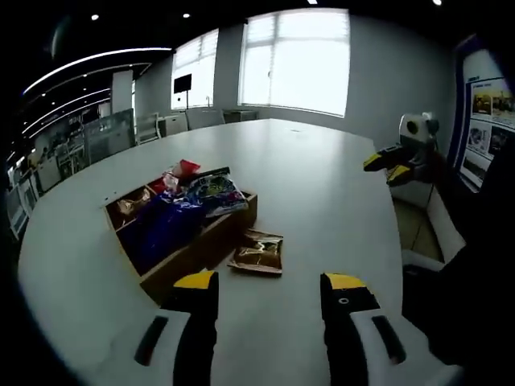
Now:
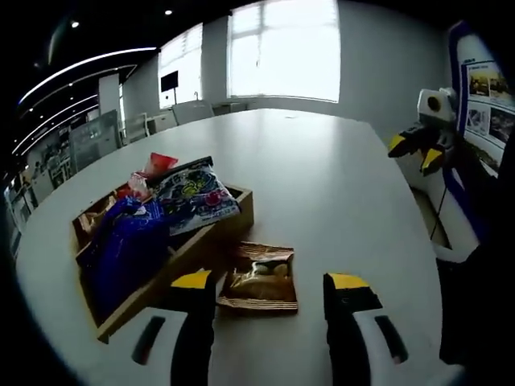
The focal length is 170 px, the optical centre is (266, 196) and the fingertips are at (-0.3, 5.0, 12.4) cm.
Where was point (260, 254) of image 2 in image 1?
[259, 237]
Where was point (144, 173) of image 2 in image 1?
[173, 174]
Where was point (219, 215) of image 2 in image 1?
[235, 207]
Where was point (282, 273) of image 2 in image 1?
[273, 250]
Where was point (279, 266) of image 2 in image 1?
[272, 246]
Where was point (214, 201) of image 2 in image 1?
[232, 198]
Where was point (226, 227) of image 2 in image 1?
[237, 218]
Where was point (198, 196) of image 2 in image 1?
[221, 194]
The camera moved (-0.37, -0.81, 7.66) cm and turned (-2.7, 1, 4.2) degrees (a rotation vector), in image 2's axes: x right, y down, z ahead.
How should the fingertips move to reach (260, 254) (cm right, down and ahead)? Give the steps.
Same point in image 1: (259, 237)
Lens distortion: small
With the camera's turn undone = (259, 237) rotated by (2.7, -1, -4.2) degrees = (259, 229)
Disparity in y = 229 - 254 = -25 px
Pixels from centre = 229 - 196 = 33 px
Depth = (focal length · move down - pixels from centre · move ahead) / disparity = (170 · (-0.81) - 33 · 7.66) / (-25) = (-137.7 - 252.78) / (-25) = -390.48 / (-25) = 15.6 cm
Right of the camera ≈ -0.6 cm
Down from the camera ≈ 5.6 cm
Offset = (right, down, depth) - fingertips = (-0.6, 5.6, 15.6) - (-0.3, 5.0, 12.4) = (-0.3, 0.6, 3.2) cm
Would closing now pinch that exact spot? no
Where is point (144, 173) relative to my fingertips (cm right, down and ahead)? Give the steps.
Same point in image 1: (173, 174)
Lens distortion: too large to triangulate
Depth by eye ≈ 19.4 cm
Right of the camera ≈ -17.5 cm
Down from the camera ≈ -3.3 cm
Offset = (right, down, depth) - fingertips = (-17.5, -3.3, 19.4) - (-0.3, 5.0, 12.4) = (-17.2, -8.3, 7.0) cm
Would closing now pinch that exact spot? no
